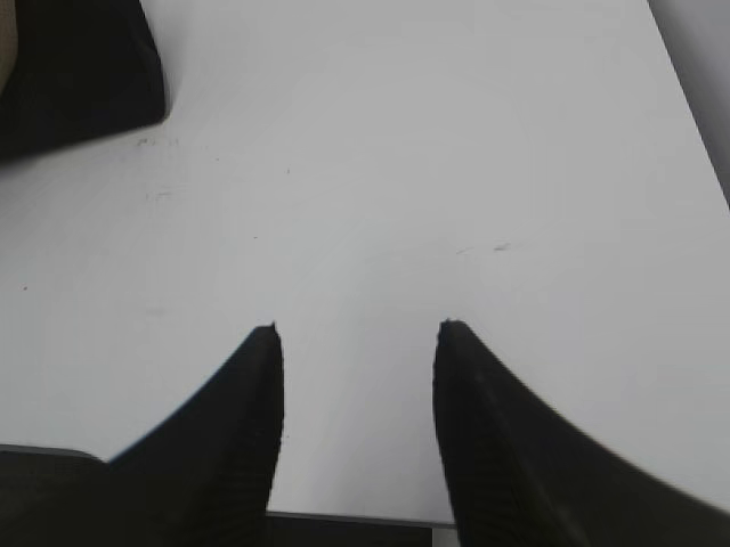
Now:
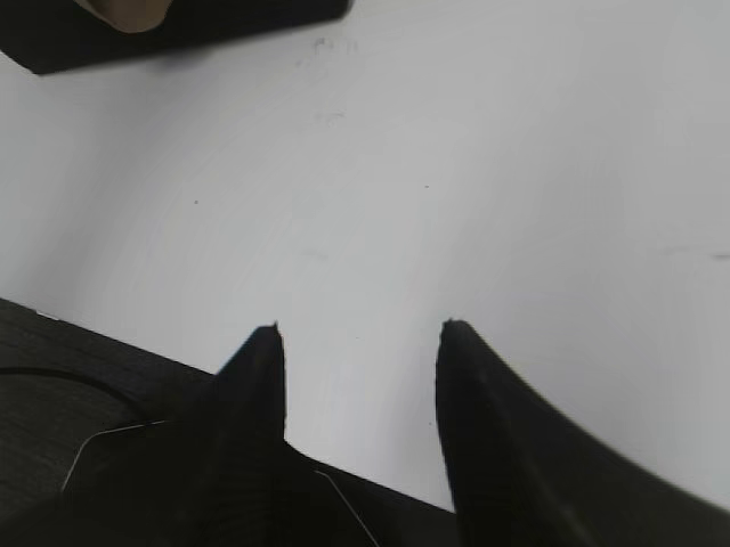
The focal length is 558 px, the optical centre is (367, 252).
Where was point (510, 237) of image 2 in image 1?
[339, 266]
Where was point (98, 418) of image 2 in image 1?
out of view
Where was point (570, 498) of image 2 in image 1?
on the gripper
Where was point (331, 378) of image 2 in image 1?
hidden
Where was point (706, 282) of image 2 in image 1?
[501, 269]
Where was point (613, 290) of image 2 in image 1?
[432, 290]
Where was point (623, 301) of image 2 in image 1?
[442, 297]
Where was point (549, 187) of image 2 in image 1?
[364, 222]
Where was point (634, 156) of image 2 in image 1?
[425, 190]
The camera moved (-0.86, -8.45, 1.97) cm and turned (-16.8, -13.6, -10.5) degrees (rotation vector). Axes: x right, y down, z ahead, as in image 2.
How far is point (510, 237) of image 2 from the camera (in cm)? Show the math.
Match in image 1: (339, 266)
Lens distortion: small
With the camera's turn undone = (339, 266) rotated by (16.8, 13.6, 10.5) degrees = (488, 105)
Disparity in y = 105 - 237 = -132 px
Pixels from centre = 105 - 252 = -147 px
Depth = (focal length * move down - pixels from centre * move ahead) / disparity = (558 * (-8.45) - (-147) * 1.97) / (-132) = (-4715.1 - (-289.59)) / (-132) = -4425.51 / (-132) = 33.5 cm
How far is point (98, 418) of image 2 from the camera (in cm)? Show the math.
Match in image 1: out of view, so can't triangulate
Depth by eye: about 109.8 cm
